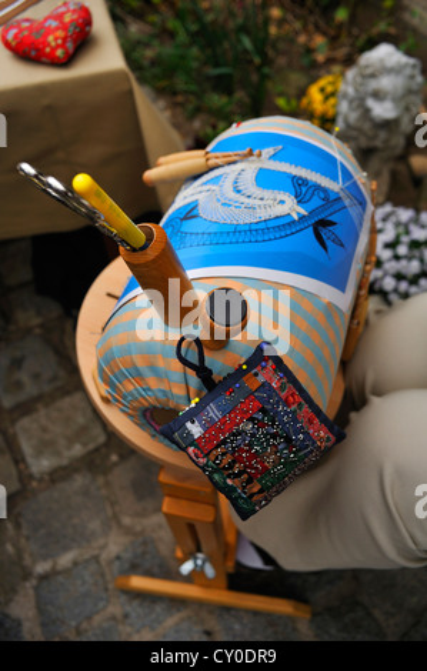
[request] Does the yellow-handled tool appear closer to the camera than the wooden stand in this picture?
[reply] Yes
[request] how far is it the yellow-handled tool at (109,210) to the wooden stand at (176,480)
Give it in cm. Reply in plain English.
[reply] The 3D distance between the yellow-handled tool at (109,210) and the wooden stand at (176,480) comes to 42.5 centimeters.
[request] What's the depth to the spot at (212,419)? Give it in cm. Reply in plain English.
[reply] Measured from the camera, the spot at (212,419) is 69.3 centimeters away.
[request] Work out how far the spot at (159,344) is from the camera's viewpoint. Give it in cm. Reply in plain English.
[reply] From the viewpoint of this photo, the spot at (159,344) is 72.5 centimeters away.
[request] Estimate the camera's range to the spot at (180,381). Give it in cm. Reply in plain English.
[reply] Relative to the camera, the spot at (180,381) sits at a depth of 72.4 centimeters.
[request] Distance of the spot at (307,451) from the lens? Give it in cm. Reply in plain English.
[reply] Along the camera's viewing axis, the spot at (307,451) is 74.1 centimeters out.
